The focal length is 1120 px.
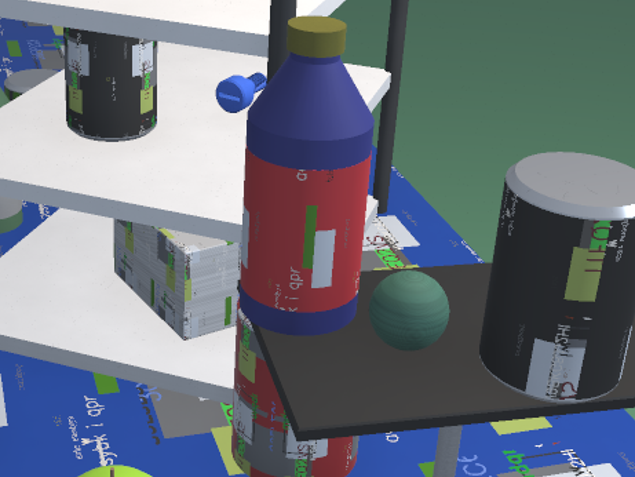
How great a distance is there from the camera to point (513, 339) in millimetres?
565

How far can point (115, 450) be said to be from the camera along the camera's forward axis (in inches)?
30.97

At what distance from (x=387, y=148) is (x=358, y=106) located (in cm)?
55.5

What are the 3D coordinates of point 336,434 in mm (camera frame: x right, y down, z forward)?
(9, 95, 544)

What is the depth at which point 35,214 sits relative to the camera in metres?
1.106

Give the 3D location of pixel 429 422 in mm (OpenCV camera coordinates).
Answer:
(55, 91, 556)

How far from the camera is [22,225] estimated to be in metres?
1.083

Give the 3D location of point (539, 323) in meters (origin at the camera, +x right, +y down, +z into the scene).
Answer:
(0.108, 0.041, 0.552)

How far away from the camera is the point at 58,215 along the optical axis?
1074 millimetres

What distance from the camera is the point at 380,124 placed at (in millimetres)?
1121

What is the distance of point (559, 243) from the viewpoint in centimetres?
53.0

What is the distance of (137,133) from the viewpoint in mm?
894

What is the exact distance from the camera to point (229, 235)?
2.564 ft
